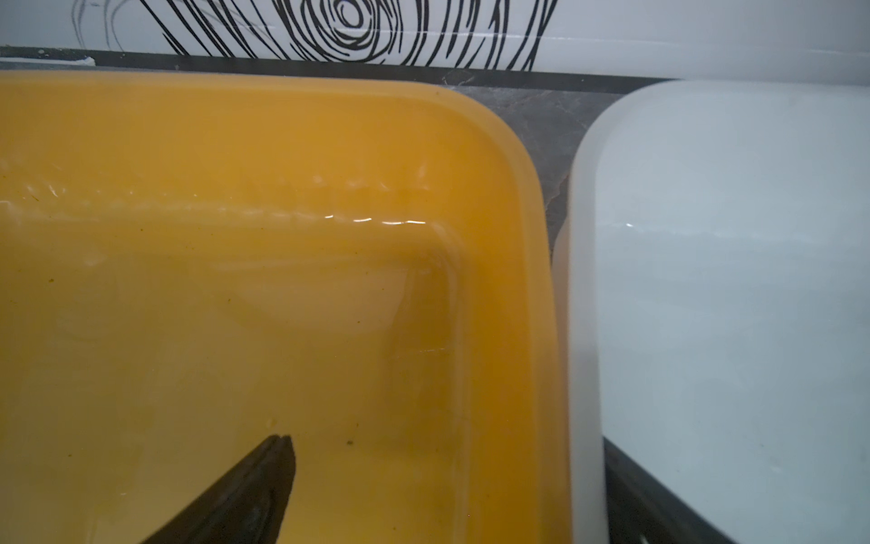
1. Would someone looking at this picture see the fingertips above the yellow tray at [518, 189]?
no
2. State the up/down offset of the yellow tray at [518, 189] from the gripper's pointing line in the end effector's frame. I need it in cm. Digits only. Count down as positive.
-7
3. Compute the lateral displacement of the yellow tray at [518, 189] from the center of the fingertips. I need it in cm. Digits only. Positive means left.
-3
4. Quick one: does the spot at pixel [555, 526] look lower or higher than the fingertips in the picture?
lower
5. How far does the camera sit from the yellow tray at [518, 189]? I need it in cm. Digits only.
10
